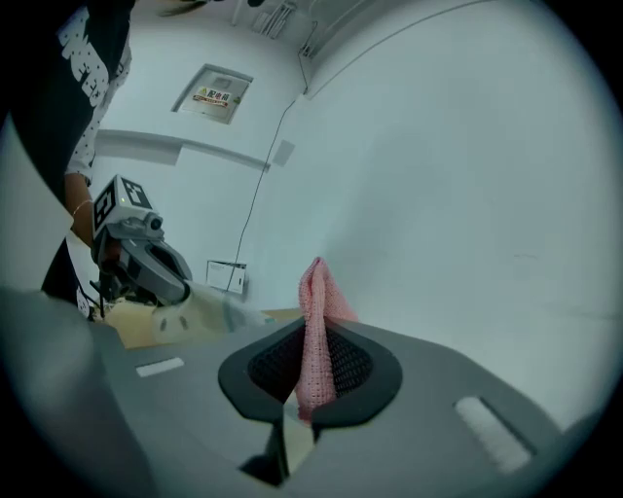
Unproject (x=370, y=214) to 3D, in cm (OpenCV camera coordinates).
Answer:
(15.7, -9.1, 38.9)

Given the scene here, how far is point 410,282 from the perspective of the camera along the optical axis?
10.98 inches

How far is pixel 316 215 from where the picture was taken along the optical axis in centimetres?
58.9

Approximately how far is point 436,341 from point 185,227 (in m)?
1.33

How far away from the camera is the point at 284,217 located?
0.81 meters

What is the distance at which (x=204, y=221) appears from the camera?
0.88 meters

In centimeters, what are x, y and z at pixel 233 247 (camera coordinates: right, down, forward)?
(-60.4, 0.4, 101.5)

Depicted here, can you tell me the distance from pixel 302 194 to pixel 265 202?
479 millimetres

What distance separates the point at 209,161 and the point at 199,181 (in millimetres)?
155

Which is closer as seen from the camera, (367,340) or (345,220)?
(367,340)

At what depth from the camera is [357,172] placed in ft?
1.45

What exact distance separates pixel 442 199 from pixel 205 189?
1.22 metres

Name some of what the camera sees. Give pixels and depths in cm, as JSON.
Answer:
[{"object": "cloth", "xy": [318, 298], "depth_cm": 10.3}]

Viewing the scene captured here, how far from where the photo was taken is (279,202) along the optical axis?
0.90 metres

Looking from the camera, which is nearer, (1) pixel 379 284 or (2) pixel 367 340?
(2) pixel 367 340

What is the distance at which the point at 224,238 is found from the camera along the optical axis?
3.193ft

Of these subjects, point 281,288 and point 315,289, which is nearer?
point 315,289

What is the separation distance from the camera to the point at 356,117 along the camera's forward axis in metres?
0.47
